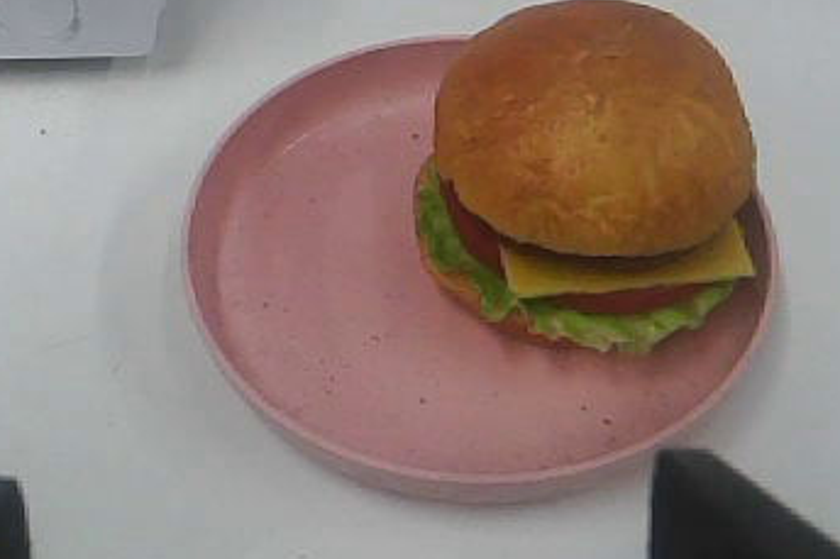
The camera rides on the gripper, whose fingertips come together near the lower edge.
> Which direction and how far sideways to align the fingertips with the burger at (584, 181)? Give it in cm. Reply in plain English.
Relative to the jaws, the side-to-side position of the burger at (584, 181) is 8.6 centimetres to the right.
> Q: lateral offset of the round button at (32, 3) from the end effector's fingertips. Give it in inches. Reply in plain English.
The off-center distance of the round button at (32, 3) from the gripper centerline is 4.3 inches to the left.
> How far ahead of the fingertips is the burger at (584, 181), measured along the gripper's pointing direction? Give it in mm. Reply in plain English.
The forward distance from the fingertips along the gripper's pointing direction to the burger at (584, 181) is 258 millimetres.
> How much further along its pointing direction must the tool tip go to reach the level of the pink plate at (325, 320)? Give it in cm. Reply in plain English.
Moving straight along its axis, the tool tip reaches the level of the pink plate at (325, 320) after 30.8 centimetres.
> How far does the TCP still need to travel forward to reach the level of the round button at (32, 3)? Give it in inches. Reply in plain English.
In the pointing direction, the distance still to close between the jaws and the round button at (32, 3) is 15.6 inches.
